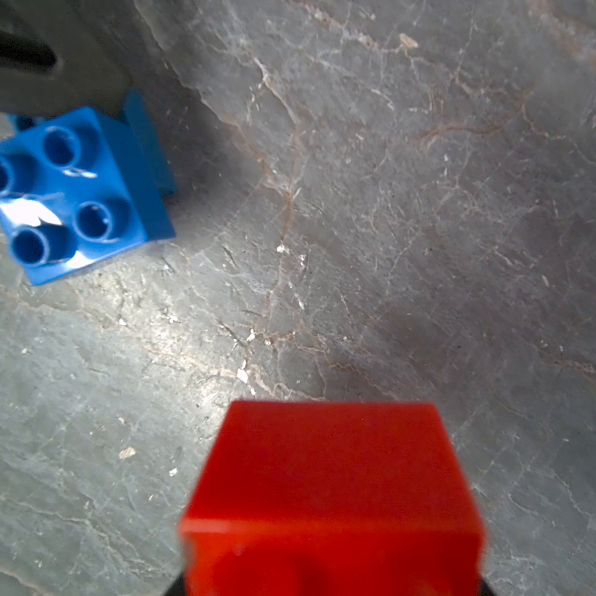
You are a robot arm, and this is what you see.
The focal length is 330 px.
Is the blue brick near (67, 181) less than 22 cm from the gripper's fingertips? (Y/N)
Y
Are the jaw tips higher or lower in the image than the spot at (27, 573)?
higher
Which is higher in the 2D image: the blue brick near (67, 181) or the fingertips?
the blue brick near (67, 181)
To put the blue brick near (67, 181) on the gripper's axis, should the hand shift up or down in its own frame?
up
